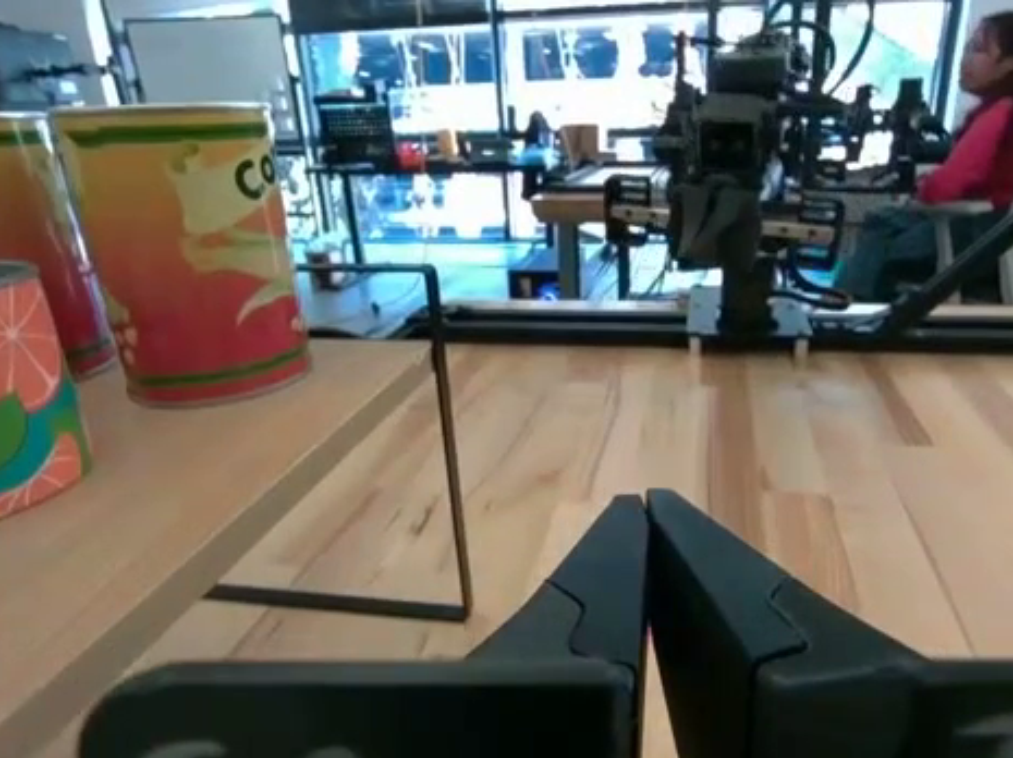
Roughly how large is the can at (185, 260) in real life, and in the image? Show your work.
Actual size ≈ 9.7 cm
Edges: (158, 106), (210, 402)
Size in pixels = √((210 - 158)² + (402 - 106)²) = 301 px
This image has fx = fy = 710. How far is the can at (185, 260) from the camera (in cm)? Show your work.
Depth = focal length · actual size / size in pixels = 710 · 9.7 / 301 = 22.9 cm
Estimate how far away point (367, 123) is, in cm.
375.0
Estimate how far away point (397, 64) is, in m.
3.77
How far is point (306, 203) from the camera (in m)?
4.01
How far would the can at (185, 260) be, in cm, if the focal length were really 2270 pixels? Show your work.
Depth = focal length · actual size / size in pixels = 2270 · 9.7 / 301 = 73.2 cm
